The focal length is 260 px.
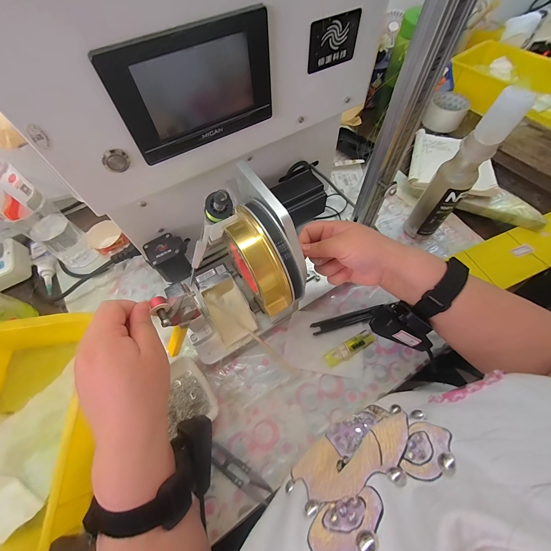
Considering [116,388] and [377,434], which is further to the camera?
[377,434]

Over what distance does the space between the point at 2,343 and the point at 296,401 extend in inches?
16.30

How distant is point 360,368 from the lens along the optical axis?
35.8 centimetres

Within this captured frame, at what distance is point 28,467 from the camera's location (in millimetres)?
309

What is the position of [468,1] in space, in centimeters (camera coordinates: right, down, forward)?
(14.4, -20.5, 19.1)

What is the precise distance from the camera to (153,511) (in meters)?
0.20

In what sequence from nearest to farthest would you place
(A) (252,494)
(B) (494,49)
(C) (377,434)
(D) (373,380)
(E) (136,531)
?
(E) (136,531), (C) (377,434), (A) (252,494), (D) (373,380), (B) (494,49)

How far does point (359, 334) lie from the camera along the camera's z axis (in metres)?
0.38

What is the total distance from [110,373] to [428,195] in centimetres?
46.6

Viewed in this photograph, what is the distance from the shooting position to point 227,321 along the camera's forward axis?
0.37 m

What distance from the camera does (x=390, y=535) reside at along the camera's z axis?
0.527 feet

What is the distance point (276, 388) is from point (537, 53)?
885mm

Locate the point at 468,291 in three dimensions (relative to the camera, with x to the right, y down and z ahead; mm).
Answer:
(203, 17, 268)

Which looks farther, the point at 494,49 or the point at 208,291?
the point at 494,49

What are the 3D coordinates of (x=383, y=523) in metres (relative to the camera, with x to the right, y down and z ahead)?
(0.070, 0.161, 0.166)

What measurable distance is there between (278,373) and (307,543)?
0.19 meters

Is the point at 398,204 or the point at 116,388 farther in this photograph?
the point at 398,204

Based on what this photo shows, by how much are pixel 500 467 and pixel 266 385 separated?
0.824ft

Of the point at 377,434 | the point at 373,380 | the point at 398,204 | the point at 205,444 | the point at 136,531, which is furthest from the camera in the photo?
the point at 398,204

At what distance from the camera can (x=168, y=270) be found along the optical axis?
341mm

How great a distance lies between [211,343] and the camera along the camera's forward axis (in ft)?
1.19

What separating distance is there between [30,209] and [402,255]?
0.47 meters

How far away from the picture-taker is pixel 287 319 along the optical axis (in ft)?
1.29
